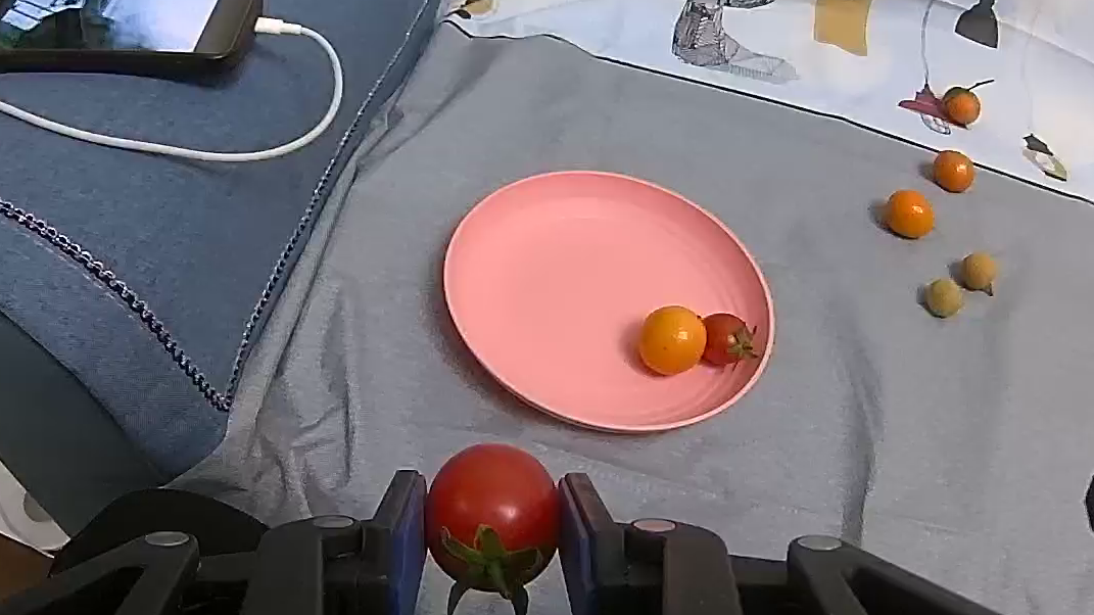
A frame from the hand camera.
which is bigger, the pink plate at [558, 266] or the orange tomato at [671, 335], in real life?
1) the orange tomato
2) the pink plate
2
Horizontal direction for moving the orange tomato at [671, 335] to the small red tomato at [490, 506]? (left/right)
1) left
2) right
1
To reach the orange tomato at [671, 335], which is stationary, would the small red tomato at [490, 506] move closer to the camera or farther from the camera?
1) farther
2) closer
1
